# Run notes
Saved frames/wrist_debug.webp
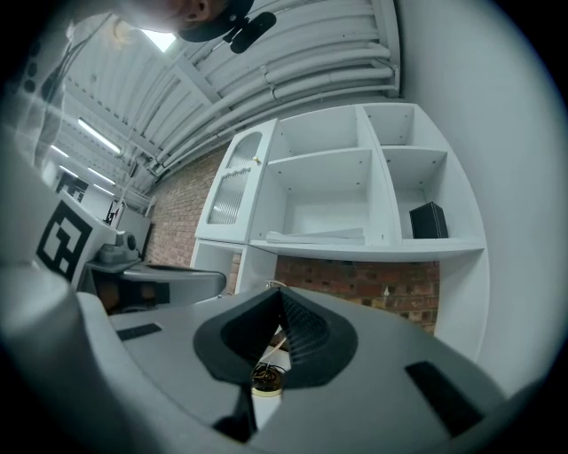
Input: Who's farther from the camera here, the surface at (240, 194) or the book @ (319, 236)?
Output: I'd go with the surface at (240, 194).
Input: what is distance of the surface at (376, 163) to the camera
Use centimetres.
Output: Close to 33.9 centimetres.
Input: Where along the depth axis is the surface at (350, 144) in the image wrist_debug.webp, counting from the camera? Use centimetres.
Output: Close to 64.7 centimetres.
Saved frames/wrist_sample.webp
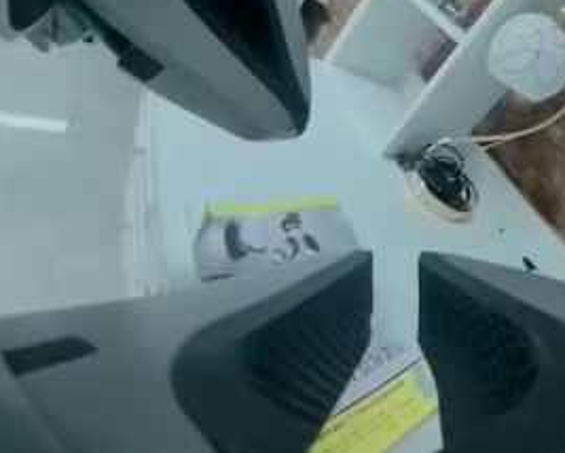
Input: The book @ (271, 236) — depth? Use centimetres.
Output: It's about 35.1 centimetres away.
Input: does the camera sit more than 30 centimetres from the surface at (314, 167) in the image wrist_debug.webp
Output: Yes
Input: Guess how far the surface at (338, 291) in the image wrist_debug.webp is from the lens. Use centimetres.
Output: About 50.8 centimetres.
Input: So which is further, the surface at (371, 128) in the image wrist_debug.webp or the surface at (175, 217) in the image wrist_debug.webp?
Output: The surface at (175, 217) in the image wrist_debug.webp lies farther out.
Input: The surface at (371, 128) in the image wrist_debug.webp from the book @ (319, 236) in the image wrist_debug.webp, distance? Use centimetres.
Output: Best guess: 45.2 centimetres.
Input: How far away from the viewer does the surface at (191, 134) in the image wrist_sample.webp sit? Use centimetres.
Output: That's 39.8 centimetres.
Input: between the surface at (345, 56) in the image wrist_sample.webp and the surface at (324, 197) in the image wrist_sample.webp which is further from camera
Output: The surface at (345, 56) in the image wrist_sample.webp sits farther back.
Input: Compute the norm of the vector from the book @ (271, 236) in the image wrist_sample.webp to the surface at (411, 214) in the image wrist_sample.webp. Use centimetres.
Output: Approximately 25.2 centimetres.
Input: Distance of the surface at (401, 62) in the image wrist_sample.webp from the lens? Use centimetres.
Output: It's about 67.7 centimetres away.
